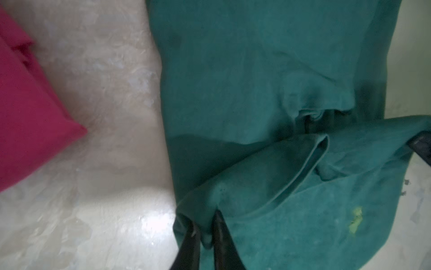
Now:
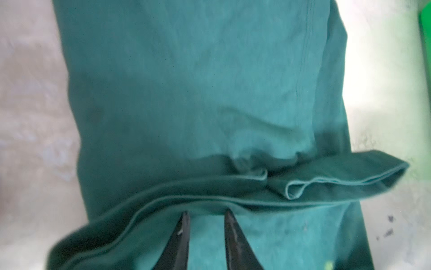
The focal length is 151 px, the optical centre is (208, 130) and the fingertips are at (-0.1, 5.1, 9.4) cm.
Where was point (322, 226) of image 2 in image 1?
[358, 175]
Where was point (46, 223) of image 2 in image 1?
[135, 139]
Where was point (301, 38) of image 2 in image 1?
out of view
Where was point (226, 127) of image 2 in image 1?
[280, 69]
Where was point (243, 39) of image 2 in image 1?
out of view
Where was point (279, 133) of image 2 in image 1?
[326, 83]
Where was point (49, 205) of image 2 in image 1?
[136, 125]
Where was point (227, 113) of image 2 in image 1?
[281, 56]
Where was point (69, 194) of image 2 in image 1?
[150, 117]
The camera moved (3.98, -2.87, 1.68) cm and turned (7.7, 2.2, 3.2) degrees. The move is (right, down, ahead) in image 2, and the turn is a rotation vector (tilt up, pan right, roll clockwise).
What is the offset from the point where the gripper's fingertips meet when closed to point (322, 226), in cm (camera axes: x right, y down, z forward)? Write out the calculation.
Match in image 1: (358, 175)
Lens distortion: small, but non-square pixels can throw off triangulation
Estimated depth ≈ 15.2 cm
Right of the camera ≈ 11.5 cm
Down from the camera ≈ 9.0 cm
Offset = (right, down, depth) - fingertips = (11.5, 9.0, 15.2) - (-0.1, 5.1, 9.4) = (11.6, 3.9, 5.8) cm
Between the fingers? no
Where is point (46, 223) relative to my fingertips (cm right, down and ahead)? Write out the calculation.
Match in image 1: (135, 139)
Lens distortion: small
Without the rotation = (135, 139) rotated by (-7.7, -2.2, -3.2) degrees = (127, 164)
Parallax in x = 127 - 46 = 81 px
Pixels from centre = 127 - 208 = -81 px
Depth = (focal length * move right - pixels from centre * move ahead) / parallax = (151 * 3.98 - (-81) * 1.68) / 81 = (600.98 - (-136.08)) / 81 = 737.06 / 81 = 9.1 cm
Right of the camera ≈ -9.7 cm
Down from the camera ≈ 5.2 cm
Offset = (right, down, depth) - fingertips = (-9.7, 5.2, 9.1) - (-0.1, 5.1, 9.4) = (-9.6, 0.1, -0.3) cm
Between the fingers? no
